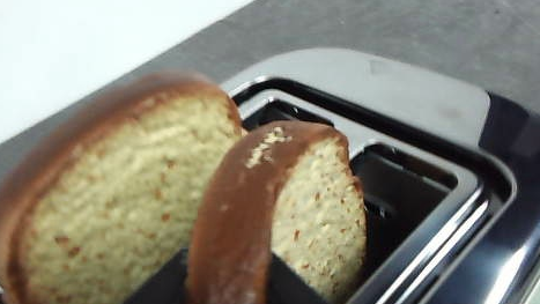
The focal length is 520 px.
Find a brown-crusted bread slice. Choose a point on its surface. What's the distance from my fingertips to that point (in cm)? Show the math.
Where the fingertips would meet: pixel (228, 281), depth ≈ 12.3 cm
Brown-crusted bread slice: pixel (94, 212), depth ≈ 18.0 cm
Ahead = object depth - fingertip depth = 18.0 - 12.3 = 5.7 cm
Right of the fingertips ≈ -4.6 cm
Down from the fingertips ≈ -1.0 cm
Straight-line distance = √(ahead² + right² + down²) = √(5.7² + (-4.6)² + (-1.0)²) = 7.4 cm
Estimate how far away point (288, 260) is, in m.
0.16
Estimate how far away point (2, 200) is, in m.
0.18
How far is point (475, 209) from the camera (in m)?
0.18
